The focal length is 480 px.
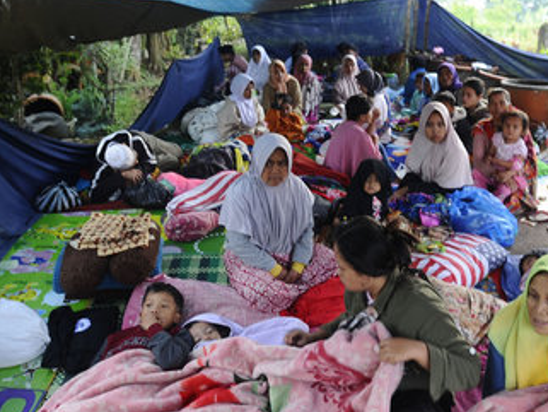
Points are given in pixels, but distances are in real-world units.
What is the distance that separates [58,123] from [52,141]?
1.14 metres

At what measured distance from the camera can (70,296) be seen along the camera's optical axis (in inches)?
134

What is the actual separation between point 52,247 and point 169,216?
2.97ft

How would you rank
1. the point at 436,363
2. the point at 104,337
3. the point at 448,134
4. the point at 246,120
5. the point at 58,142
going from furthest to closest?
the point at 246,120
the point at 58,142
the point at 448,134
the point at 104,337
the point at 436,363

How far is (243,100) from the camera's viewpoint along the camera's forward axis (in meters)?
5.79

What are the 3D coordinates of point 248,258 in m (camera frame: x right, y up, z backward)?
(-0.14, -0.31, -3.17)

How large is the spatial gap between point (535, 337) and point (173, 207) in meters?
3.03

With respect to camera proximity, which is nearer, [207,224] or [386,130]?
[207,224]

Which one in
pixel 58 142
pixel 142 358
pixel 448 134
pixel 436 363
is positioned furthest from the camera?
pixel 58 142

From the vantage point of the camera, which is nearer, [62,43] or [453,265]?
[453,265]

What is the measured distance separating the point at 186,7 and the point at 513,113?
11.9 feet

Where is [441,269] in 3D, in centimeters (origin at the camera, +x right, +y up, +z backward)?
(108, -39, -303)

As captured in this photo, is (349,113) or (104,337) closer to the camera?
(104,337)

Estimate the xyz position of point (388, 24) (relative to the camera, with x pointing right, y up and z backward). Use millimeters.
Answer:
(2285, 3597, -8995)

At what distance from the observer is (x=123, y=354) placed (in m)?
2.48

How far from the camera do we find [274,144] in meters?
3.05

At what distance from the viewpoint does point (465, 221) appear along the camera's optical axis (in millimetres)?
3632

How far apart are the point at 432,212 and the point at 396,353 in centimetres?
222

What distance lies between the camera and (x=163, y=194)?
4.54m

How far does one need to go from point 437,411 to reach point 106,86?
672 centimetres

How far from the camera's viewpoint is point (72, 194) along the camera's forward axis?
183 inches

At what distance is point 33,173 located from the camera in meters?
4.43

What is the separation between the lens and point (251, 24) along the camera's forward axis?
883 centimetres
